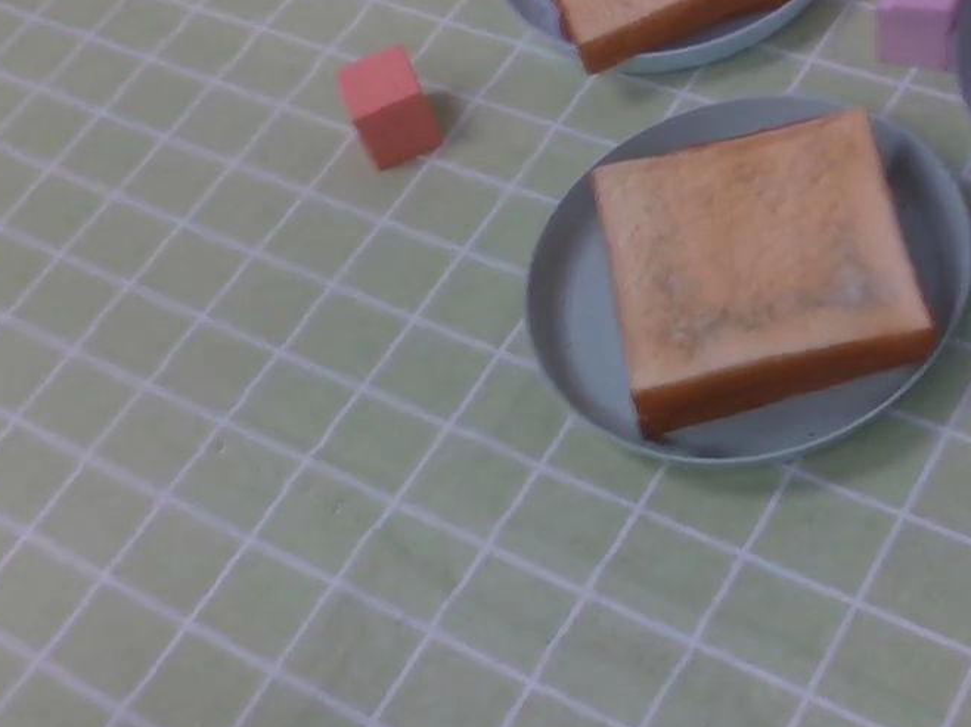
Operator: If the image were rotated by two quarter turns, would the pale round plate at (729, 39) sit on the left or right?
Robot: left
Operator: If the image were mistakenly rotated a full 360 degrees, which side of centre would the pale round plate at (729, 39) land on, left or right?
Robot: right
